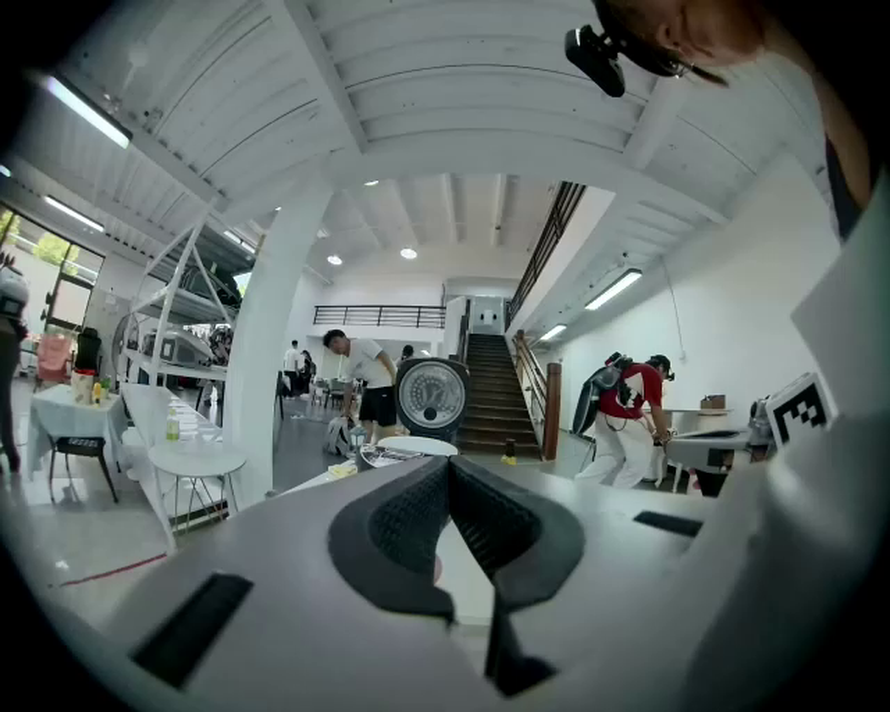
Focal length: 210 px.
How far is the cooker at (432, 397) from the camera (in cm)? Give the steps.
Actual span ≈ 25.3 cm
Opposite edges: (395, 393), (467, 402)
Apparent span = sqrt((467 - 395)^2 + (402 - 393)^2) = 73 px
Distance from the camera = focal length * actual span / apparent span = 210 * 25.3 / 73 = 72.8 cm
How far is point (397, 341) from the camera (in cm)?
665.3
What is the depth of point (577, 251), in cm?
190.1
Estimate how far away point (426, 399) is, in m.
0.719
